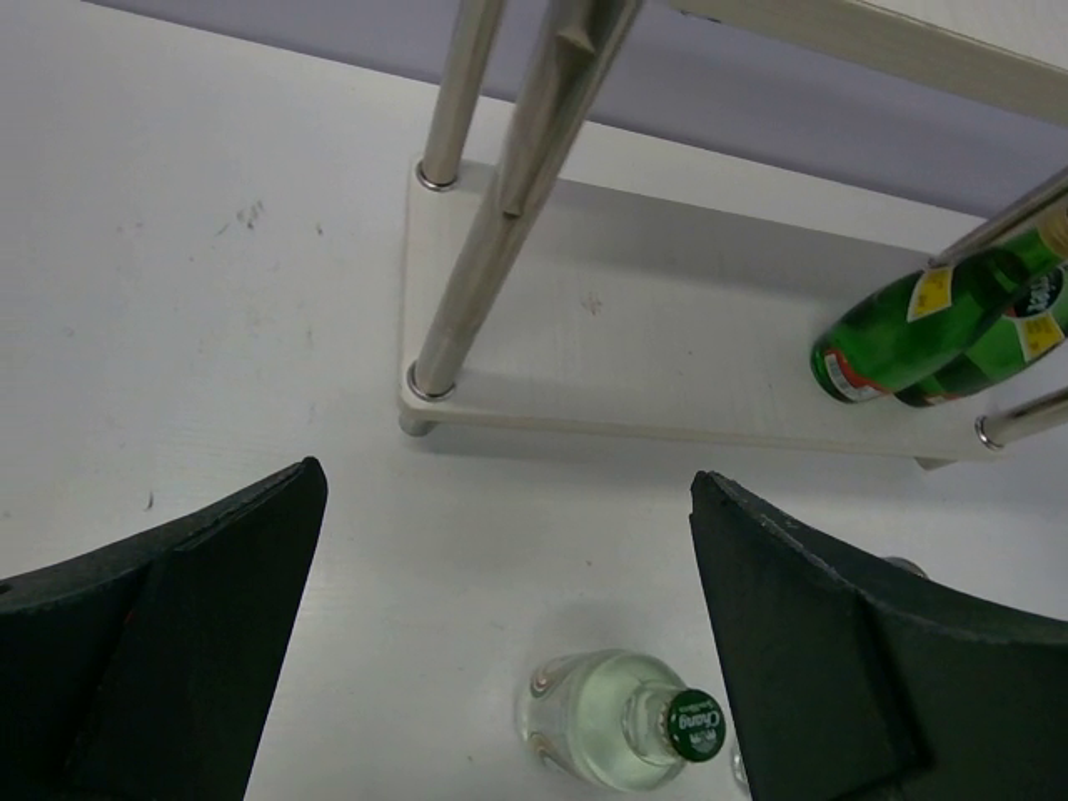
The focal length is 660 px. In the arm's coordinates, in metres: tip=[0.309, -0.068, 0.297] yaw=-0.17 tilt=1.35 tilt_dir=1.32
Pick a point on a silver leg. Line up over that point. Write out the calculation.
Silver leg: pixel (443, 157)
Where the gripper would land: (374, 629)
Error right in the picture ≈ 0.001 m
Error up in the picture ≈ 0.289 m
Picture right, in the arm's axes = (cos(yaw), sin(yaw)) = (cos(-0.17), sin(-0.17)) = (0.986, -0.169)
Picture up, in the arm's axes = (-sin(yaw), cos(yaw)) = (0.169, 0.986)
Move = error right × picture right + error up × picture up = 0.001 × (0.986, -0.169) + 0.289 × (0.169, 0.986) = (0.050, 0.285) m
Goal = tip + move = (0.309, -0.068) + (0.050, 0.285) = (0.359, 0.217) m
Distance to move = √(0.050² + 0.285²) = 0.289 m
Already lined up (within 0.02 m)? 0.289 ≥ 0.02, so no
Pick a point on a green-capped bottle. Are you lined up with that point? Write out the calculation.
Green-capped bottle: pixel (921, 321)
Where the gripper would land: (374, 629)
Error right in the picture ≈ 0.303 m
Error up in the picture ≈ 0.183 m
Picture right, in the arm's axes = (cos(yaw), sin(yaw)) = (cos(-0.17), sin(-0.17)) = (0.986, -0.169)
Picture up, in the arm's axes = (-sin(yaw), cos(yaw)) = (0.169, 0.986)
Move = error right × picture right + error up × picture up = 0.303 × (0.986, -0.169) + 0.183 × (0.169, 0.986) = (0.330, 0.129) m
Goal = tip + move = (0.309, -0.068) + (0.330, 0.129) = (0.639, 0.061) m
Distance to move = √(0.330² + 0.129²) = 0.354 m
Lined up (within 0.02 m)? 0.354 ≥ 0.02, so no
